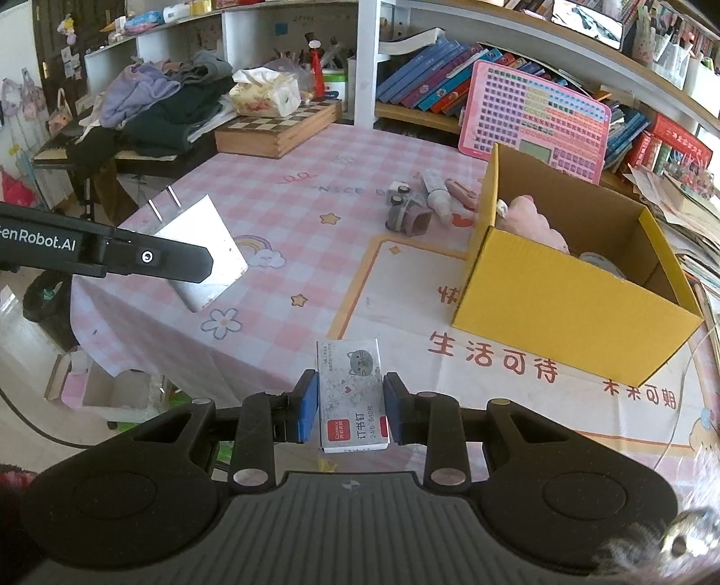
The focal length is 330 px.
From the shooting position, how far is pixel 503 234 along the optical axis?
222mm

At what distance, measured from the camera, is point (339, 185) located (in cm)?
48.4

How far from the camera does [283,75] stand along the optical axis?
55.1 centimetres

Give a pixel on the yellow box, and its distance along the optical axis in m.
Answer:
(563,306), 0.241 m

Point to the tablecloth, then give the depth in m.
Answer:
(279, 189), 0.472 m

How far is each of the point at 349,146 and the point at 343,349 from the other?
21.57 inches

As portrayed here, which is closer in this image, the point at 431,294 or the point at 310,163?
the point at 431,294

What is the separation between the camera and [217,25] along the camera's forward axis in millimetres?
801

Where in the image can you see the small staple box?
(351, 396)

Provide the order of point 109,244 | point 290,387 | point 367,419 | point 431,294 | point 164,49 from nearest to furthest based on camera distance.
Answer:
1. point 109,244
2. point 367,419
3. point 290,387
4. point 431,294
5. point 164,49

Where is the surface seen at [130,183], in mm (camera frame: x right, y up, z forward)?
(-531, 285, 655)

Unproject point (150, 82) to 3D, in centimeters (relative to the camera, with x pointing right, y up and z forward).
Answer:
(-46.0, 50.5, 55.1)

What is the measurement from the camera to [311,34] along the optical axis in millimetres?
638

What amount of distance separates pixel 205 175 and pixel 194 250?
438 mm

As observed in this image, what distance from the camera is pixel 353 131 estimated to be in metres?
0.65

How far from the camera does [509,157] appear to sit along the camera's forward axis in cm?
36.1

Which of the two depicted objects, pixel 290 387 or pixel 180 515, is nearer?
pixel 180 515

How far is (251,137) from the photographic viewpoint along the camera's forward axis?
53.1cm

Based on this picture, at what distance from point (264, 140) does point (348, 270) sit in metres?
0.33

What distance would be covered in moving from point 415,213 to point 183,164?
0.45 m
